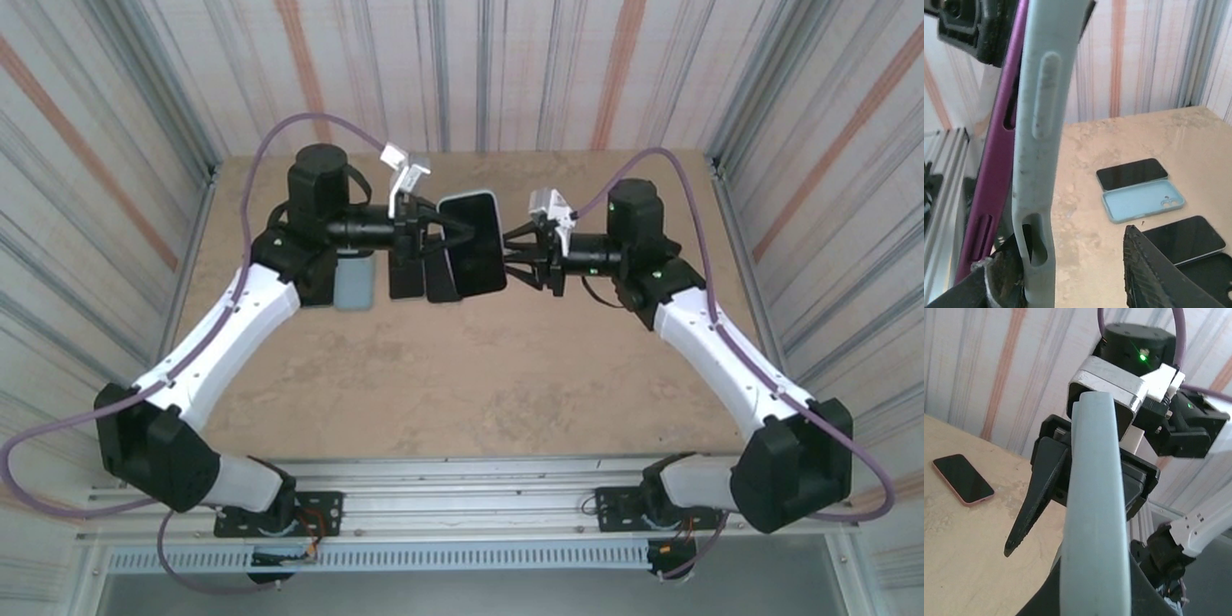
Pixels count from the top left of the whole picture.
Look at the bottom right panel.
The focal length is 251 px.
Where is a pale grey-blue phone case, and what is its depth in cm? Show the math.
Position in the image: (1093, 519)
Opposite edges: (1067, 503), (1124, 503)
Size in the image = 1124 - 1067 = 57 px
Real size: about 1.5 cm
Depth = focal length * real size / size in the image = 251 * 1.5 / 57 = 6.6 cm
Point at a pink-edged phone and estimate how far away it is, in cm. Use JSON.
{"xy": [963, 479], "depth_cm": 55.4}
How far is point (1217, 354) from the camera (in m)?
0.608
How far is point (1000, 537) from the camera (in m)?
0.494
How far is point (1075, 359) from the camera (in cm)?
64.0
